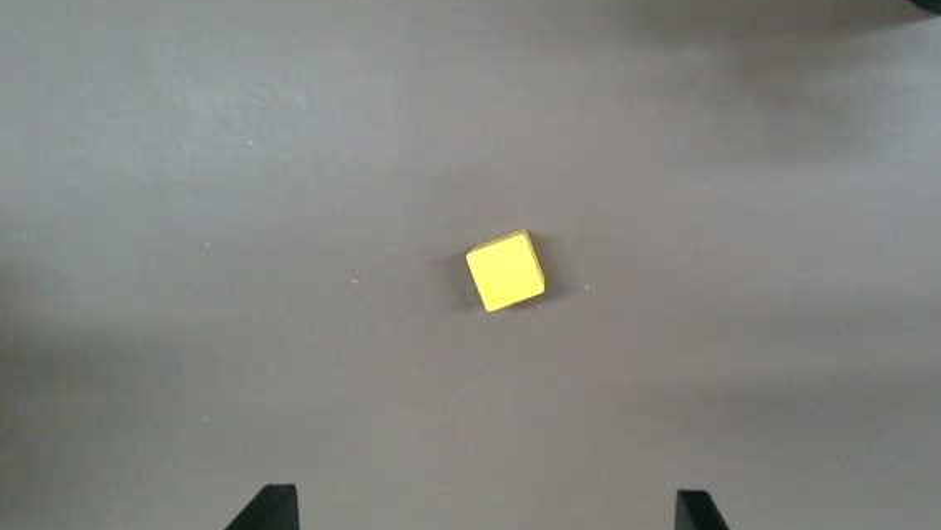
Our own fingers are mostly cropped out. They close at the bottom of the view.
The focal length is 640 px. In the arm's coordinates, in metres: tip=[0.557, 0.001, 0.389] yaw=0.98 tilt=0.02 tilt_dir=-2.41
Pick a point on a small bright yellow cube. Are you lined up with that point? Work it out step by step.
Small bright yellow cube: at (507, 273)
Spot straight below the gripper: (527, 301)
Error right in the image ≈ -0.015 m
Error up in the image ≈ 0.021 m
Image right, in the arm's axes = (cos(yaw), sin(yaw)) = (cos(0.98), sin(0.98)) = (0.557, 0.830)
Image up, in the arm's axes = (-sin(yaw), cos(yaw)) = (-0.830, 0.557)
Move = error right · image right + error up · image up = -0.015 · (0.557, 0.830) + 0.021 · (-0.830, 0.557) = (-0.026, -0.001) m
Goal = tip + move = (0.557, 0.001) + (-0.026, -0.001) = (0.531, 0.000) m
Length of the move = √((-0.026)² + (-0.001)²) = 0.026 m
Lined up (within 0.02 m)? 0.026 ≥ 0.02, so no
